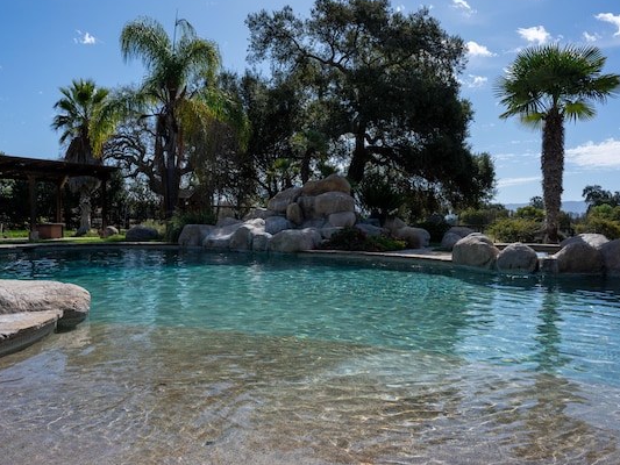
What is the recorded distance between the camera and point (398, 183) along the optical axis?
86.1 feet

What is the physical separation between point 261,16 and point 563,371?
24.6m

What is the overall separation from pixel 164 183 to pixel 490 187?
1626 centimetres

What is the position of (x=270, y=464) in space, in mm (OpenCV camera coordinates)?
(-215, 1253, 2641)

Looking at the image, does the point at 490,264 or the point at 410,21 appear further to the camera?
the point at 410,21

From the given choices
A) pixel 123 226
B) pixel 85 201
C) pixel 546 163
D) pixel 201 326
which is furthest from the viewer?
pixel 123 226

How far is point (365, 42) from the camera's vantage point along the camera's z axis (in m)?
24.7

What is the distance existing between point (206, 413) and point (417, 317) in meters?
4.06

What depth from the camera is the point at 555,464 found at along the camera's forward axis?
108 inches

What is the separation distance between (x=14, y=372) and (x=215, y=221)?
52.2ft

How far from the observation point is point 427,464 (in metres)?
2.70

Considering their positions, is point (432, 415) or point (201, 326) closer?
point (432, 415)

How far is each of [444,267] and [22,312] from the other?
32.2 ft

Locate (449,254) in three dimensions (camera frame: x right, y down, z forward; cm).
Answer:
(413, 64, 1464)

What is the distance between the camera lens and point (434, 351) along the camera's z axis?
509cm

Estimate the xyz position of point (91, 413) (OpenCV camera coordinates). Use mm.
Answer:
(-1480, 1223, 3263)

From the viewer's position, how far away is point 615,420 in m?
3.41

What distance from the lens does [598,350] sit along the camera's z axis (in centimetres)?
521

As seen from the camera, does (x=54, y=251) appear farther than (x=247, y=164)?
No

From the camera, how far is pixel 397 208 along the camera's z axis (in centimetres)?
2138

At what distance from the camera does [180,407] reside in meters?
3.41

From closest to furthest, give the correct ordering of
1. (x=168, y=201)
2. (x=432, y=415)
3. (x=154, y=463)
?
(x=154, y=463), (x=432, y=415), (x=168, y=201)

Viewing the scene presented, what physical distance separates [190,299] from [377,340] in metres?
3.60
